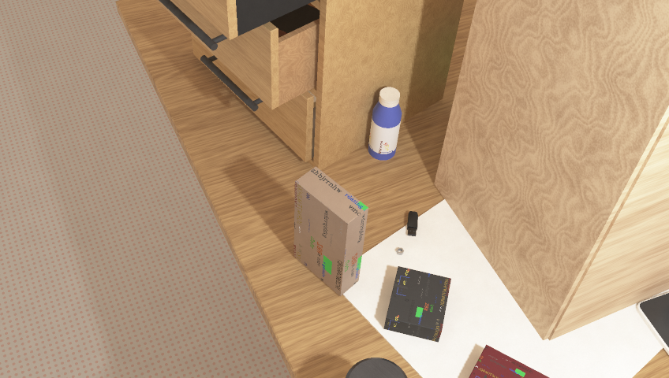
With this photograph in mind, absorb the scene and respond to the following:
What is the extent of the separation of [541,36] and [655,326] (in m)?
0.46

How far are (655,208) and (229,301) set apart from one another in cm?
139.2

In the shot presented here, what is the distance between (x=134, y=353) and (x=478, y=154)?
1235 millimetres

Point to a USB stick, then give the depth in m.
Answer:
(412, 223), 1.119 m

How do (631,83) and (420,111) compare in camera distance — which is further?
(420,111)

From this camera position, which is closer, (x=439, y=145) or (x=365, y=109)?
(x=365, y=109)

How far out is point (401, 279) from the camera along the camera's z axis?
1.03 meters

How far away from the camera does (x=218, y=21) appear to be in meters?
0.90

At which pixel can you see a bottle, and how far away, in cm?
(385, 124), 114.9 cm

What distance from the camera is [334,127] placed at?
44.87 inches

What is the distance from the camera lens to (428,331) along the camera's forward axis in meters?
0.99

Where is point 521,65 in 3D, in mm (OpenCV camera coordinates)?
(212, -140, 873)

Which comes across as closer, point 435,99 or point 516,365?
point 516,365

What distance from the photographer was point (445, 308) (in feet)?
3.30

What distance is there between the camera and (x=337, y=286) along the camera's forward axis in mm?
1034

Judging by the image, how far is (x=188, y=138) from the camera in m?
1.22

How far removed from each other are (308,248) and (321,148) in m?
0.18

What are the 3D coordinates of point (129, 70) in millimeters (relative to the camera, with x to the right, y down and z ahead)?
(-691, -401, 2597)

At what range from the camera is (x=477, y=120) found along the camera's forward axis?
1.00 metres
